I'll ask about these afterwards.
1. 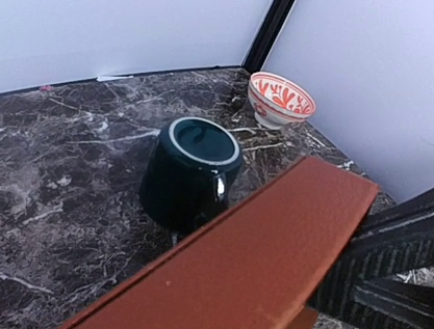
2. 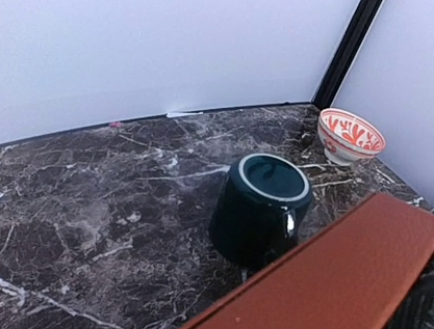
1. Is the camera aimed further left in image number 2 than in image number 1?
yes
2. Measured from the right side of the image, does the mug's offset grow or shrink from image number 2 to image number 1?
grow
